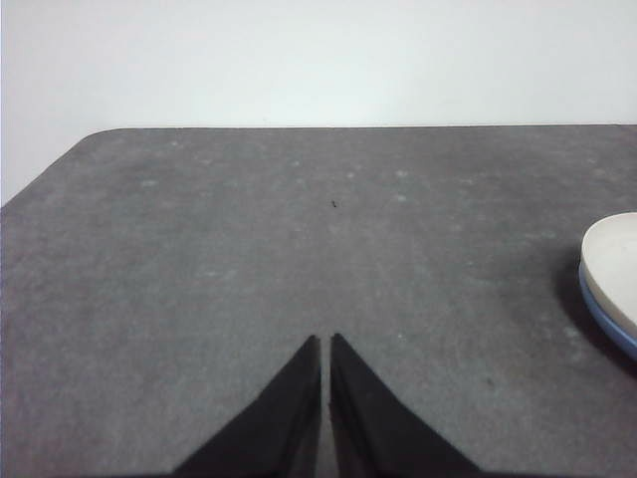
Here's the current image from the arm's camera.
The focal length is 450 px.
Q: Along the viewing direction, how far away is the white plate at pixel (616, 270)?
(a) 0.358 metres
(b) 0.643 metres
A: (a) 0.358 metres
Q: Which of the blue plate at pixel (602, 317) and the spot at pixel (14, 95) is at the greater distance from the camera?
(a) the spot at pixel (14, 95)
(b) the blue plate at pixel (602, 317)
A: (a) the spot at pixel (14, 95)
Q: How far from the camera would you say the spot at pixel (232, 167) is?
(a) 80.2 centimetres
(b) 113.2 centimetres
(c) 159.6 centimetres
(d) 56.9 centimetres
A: (d) 56.9 centimetres
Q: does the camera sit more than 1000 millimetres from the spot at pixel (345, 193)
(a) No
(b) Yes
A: (a) No
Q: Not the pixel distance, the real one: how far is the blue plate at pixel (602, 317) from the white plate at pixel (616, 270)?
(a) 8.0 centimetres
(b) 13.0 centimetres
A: (a) 8.0 centimetres
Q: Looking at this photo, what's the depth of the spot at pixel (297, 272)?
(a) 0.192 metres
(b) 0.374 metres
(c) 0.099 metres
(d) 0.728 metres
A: (b) 0.374 metres
